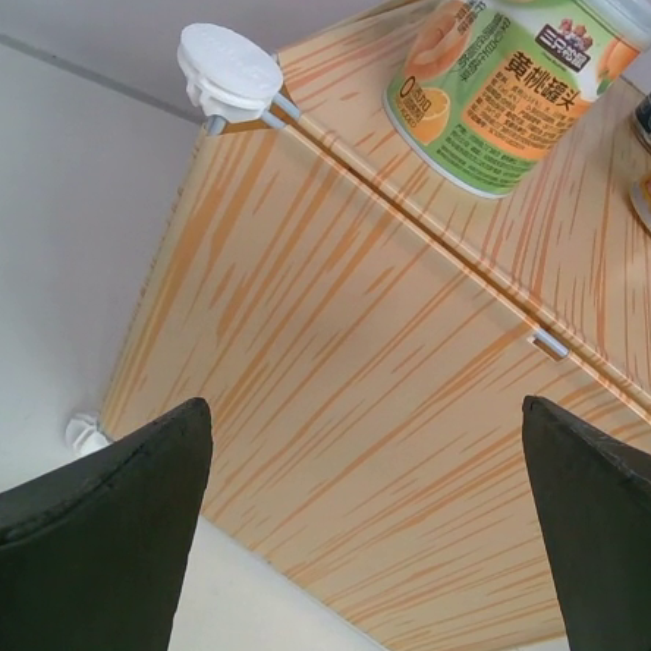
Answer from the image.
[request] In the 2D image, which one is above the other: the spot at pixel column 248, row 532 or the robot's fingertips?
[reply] the robot's fingertips
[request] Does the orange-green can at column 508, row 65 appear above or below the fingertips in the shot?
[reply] above
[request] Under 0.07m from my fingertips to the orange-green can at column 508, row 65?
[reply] no
